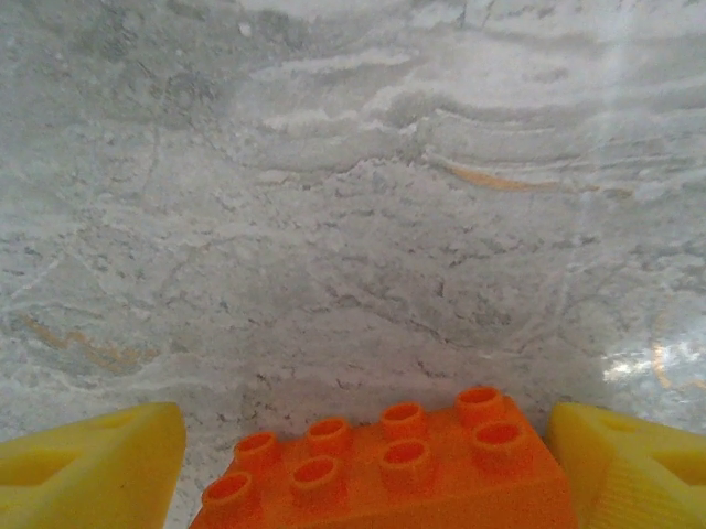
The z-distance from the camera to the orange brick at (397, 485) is 0.071 m.
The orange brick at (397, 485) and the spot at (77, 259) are 0.084 m apart.
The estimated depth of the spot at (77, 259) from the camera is 0.097 m.
